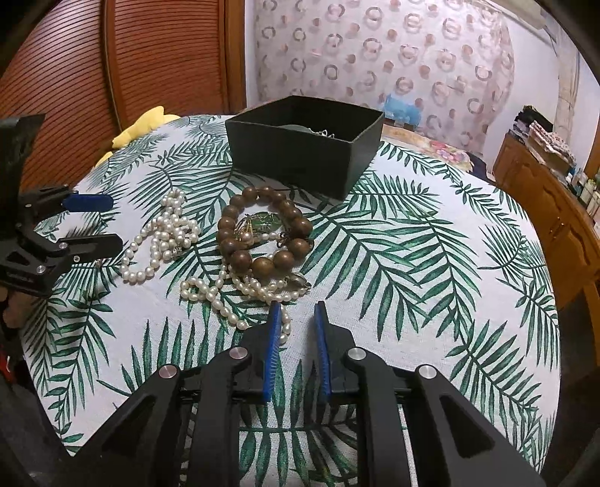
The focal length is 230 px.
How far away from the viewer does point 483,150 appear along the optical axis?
4.527ft

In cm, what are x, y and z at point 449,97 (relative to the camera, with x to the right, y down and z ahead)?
(122.3, -126.4, 126.3)

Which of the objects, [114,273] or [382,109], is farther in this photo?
[382,109]

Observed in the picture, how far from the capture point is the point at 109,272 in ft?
0.476

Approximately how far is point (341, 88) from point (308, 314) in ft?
7.020

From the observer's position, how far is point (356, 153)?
16.9 centimetres

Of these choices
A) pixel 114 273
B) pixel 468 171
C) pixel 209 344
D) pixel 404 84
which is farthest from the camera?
pixel 404 84

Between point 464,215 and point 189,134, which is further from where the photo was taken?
point 189,134

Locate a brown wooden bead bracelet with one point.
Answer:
(263, 232)

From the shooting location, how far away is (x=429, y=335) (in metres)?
0.119

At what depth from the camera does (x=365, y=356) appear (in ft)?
0.254

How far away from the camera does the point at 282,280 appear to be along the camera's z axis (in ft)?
0.460

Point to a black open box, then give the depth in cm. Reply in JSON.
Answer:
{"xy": [300, 150], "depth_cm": 17.7}

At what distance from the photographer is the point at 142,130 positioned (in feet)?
1.737

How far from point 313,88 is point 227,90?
0.963 m

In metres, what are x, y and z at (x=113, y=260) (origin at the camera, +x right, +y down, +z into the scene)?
(-0.162, 0.007, 0.153)

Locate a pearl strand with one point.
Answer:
(240, 292)

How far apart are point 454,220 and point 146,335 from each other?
27.2 cm

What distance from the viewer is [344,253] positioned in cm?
16.0

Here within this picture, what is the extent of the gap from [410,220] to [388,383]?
0.155 meters
